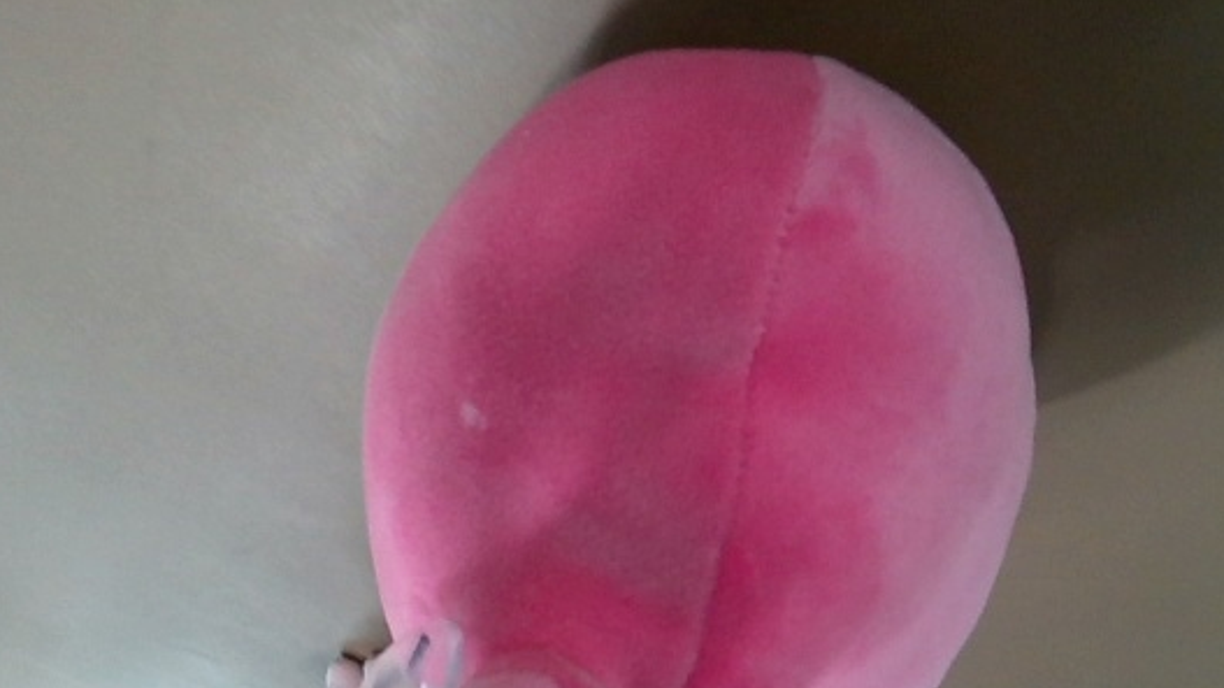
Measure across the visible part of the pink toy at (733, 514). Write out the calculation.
Real size ≈ 12.6 cm
Opposite edges: (378, 576), (1028, 463)
Size in the image = √((1028 − 378)² + (576 − 463)²) = 660 px
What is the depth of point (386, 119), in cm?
24.2
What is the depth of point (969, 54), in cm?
18.6
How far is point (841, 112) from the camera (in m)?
0.147
